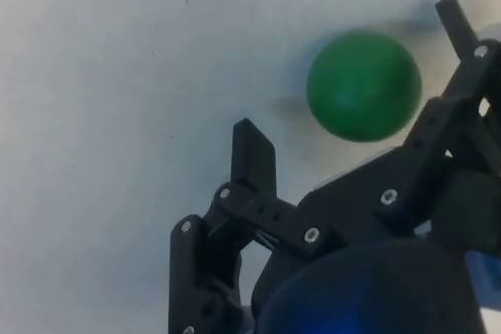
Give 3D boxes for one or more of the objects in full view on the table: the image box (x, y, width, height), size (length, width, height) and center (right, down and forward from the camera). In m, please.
- green ball: [306, 31, 116, 111]; [0.040, 0.034, 0.043]; [0.043, -0.036, 0.237] m

